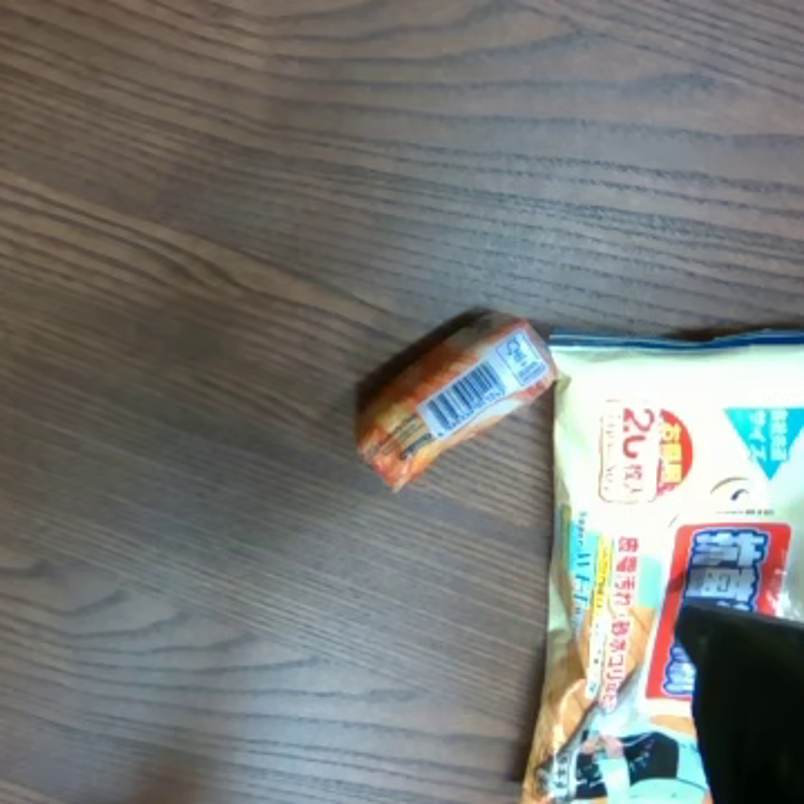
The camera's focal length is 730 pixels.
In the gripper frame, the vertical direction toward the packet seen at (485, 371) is down.
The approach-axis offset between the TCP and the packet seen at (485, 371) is 15.9 centimeters.
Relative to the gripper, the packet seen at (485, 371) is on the right.
